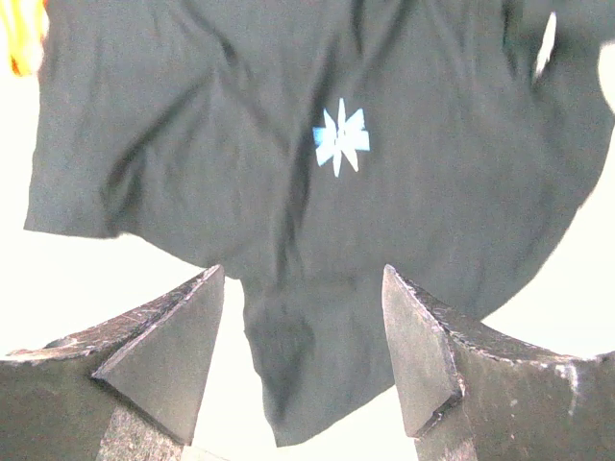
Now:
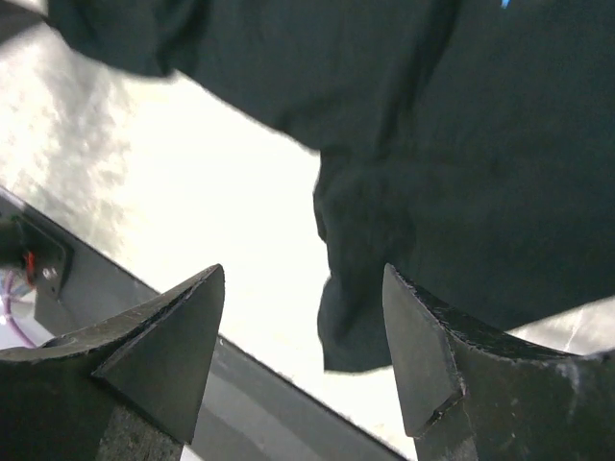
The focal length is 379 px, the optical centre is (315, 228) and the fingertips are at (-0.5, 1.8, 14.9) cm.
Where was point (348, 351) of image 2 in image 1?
[289, 430]
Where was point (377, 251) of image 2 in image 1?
[288, 355]
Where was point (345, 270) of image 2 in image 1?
[267, 376]
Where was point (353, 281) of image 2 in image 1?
[275, 381]
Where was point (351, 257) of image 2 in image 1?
[269, 365]
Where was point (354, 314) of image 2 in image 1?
[284, 401]
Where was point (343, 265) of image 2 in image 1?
[265, 372]
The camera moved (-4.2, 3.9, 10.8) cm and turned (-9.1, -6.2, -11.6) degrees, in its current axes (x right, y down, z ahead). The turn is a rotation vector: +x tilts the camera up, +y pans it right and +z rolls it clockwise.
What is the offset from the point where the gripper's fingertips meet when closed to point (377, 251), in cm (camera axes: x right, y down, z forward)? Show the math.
In image 1: (288, 355)
Lens distortion: small
Without the rotation = (288, 355) rotated by (9.1, 6.2, 11.6) degrees = (311, 287)
Shift in x = 311 - 377 = -66 px
Pixels from centre = 311 - 315 = -4 px
Depth = (focal length · move right - pixels from centre · move ahead) / shift = (379 · (-4.2) - (-4) · 10.8) / (-66) = (-1591.8 - (-43.2)) / (-66) = -1548.6 / (-66) = 23.5 cm
Right of the camera = (x - centre x) · depth / focal length = (377 - 315) · 23.5 / 379 = 3.8 cm
Down from the camera = (y - centre y) · depth / focal length = (251 - 228) · 23.5 / 379 = 1.4 cm
Offset = (right, down, depth) - fingertips = (3.8, 1.4, 23.5) - (-0.5, 1.8, 14.9) = (4.3, -0.4, 8.6) cm
Between the fingers? no
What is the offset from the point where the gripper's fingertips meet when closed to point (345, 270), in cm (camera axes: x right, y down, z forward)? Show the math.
In image 1: (267, 376)
Lens distortion: small
Without the rotation = (267, 376) rotated by (9.1, 6.2, 11.6) degrees = (288, 302)
Shift in x = 288 - 345 = -57 px
Pixels from centre = 288 - 315 = -27 px
Depth = (focal length · move right - pixels from centre · move ahead) / shift = (379 · (-4.2) - (-27) · 10.8) / (-57) = (-1591.8 - (-291.6)) / (-57) = -1300.2 / (-57) = 22.8 cm
Right of the camera = (x - centre x) · depth / focal length = (345 - 315) · 22.8 / 379 = 1.8 cm
Down from the camera = (y - centre y) · depth / focal length = (270 - 228) · 22.8 / 379 = 2.5 cm
Offset = (right, down, depth) - fingertips = (1.8, 2.5, 22.8) - (-0.5, 1.8, 14.9) = (2.3, 0.7, 7.9) cm
Between the fingers? no
